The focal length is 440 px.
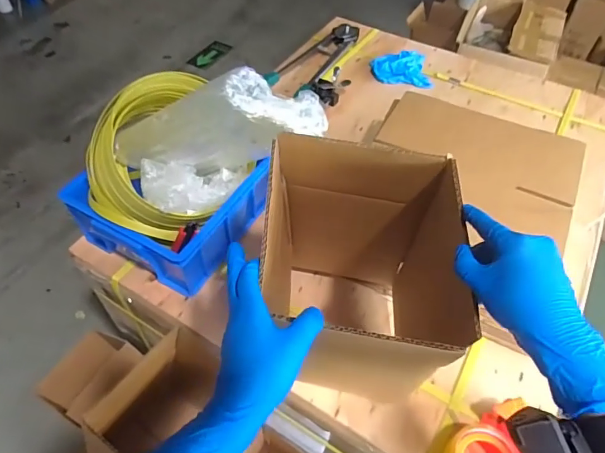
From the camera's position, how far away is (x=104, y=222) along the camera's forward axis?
702 millimetres

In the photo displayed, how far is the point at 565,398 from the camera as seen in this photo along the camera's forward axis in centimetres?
30.9

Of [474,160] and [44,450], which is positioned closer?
[474,160]

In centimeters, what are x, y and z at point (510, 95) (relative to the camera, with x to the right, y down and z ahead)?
(53.3, -33.7, 113.4)

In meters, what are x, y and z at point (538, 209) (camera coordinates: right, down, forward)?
(0.379, -0.028, 0.712)

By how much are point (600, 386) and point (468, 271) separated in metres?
0.116

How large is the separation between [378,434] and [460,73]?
38.02 inches

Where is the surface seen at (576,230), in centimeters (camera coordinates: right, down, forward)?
(51.8, 0.9, 83.9)

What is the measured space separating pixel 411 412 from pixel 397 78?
836 mm

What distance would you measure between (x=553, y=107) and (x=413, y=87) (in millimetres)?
349

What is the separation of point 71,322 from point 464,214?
1501mm

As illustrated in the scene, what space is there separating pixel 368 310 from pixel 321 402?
17.4 centimetres

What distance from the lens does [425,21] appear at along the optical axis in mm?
1850

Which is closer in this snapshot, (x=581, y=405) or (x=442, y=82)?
(x=581, y=405)

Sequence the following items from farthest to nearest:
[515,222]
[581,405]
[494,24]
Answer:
[494,24] → [515,222] → [581,405]

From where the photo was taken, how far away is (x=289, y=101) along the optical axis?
0.649m

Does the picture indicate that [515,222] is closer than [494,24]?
Yes

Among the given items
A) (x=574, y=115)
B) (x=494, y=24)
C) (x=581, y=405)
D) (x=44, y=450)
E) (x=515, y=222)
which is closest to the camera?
(x=581, y=405)

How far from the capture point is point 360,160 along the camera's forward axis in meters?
0.489

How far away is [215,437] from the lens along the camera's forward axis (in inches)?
11.89

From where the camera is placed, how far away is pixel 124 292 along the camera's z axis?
77.6cm

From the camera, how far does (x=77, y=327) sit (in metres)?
1.513

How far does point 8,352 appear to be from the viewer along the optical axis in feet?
4.812
